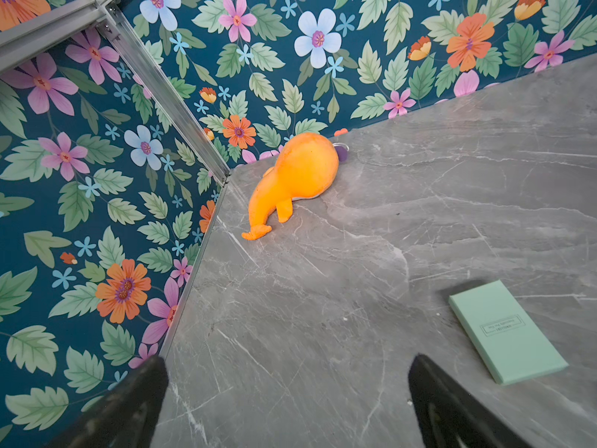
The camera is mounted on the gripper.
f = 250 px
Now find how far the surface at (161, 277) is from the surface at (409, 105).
~61.5 cm
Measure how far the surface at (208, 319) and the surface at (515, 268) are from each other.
~42.7 cm
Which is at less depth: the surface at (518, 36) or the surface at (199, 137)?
the surface at (518, 36)
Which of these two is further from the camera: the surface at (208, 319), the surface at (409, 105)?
the surface at (409, 105)
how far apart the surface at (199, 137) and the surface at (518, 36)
~67.2 cm
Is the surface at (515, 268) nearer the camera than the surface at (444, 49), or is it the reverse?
the surface at (515, 268)
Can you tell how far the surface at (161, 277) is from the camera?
~50.6 cm
